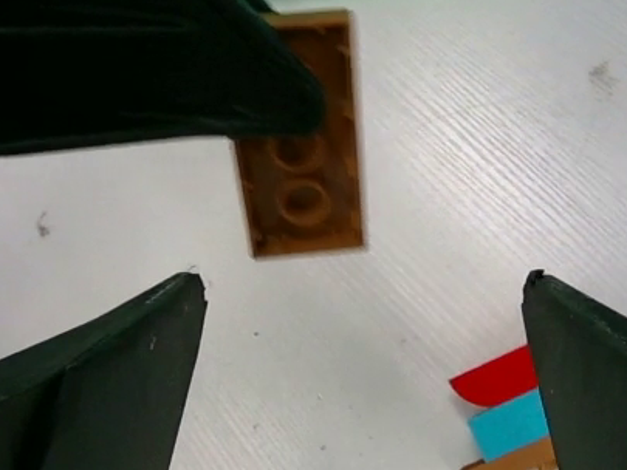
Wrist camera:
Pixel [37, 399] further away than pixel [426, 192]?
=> nope
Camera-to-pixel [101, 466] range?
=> 10.0 cm
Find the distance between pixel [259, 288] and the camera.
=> 35.2 cm
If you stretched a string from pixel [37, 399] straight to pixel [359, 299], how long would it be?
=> 25.6 cm
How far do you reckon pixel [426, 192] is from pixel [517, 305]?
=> 7.7 cm
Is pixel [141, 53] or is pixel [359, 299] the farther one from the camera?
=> pixel [359, 299]
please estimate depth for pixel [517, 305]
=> 30.2 cm
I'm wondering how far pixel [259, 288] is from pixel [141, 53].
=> 24.0 cm
